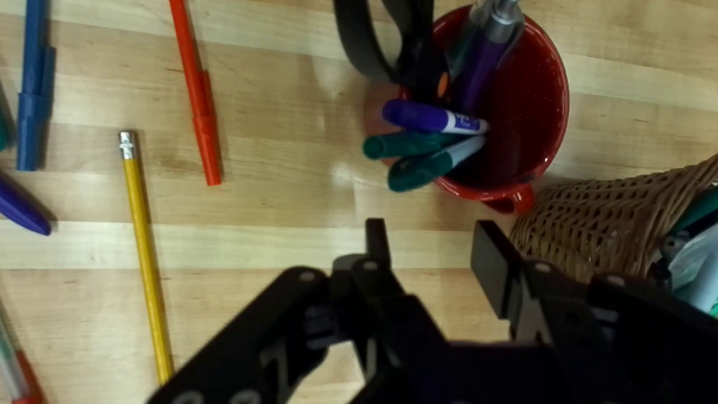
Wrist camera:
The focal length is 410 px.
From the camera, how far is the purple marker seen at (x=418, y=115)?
Roughly 159 mm from the viewpoint.
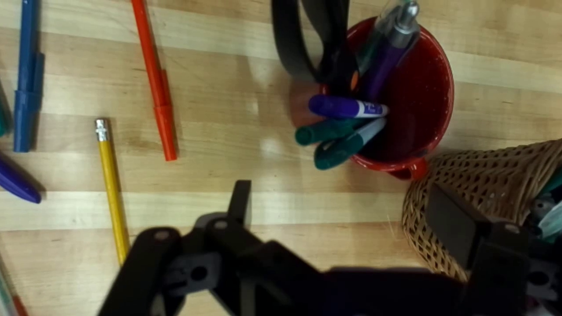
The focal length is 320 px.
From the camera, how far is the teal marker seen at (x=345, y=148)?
Roughly 152 mm from the viewpoint.
